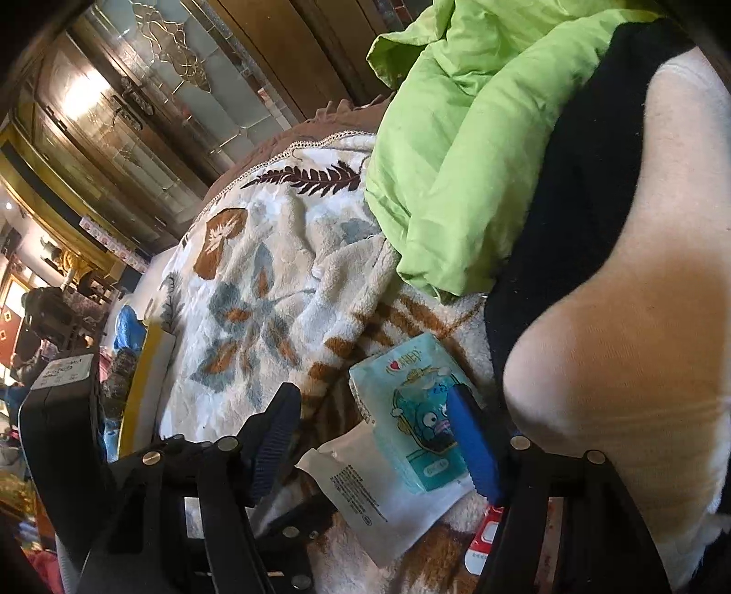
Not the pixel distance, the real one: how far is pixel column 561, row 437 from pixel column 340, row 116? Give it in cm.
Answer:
44.9 centimeters.
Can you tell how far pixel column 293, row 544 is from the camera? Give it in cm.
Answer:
8.7 centimeters.
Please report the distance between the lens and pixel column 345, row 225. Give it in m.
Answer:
0.244 meters.
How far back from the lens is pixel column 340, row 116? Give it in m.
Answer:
0.345 meters.
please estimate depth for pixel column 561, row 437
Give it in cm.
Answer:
7.8 centimeters.
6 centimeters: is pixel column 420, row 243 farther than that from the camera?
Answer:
Yes.
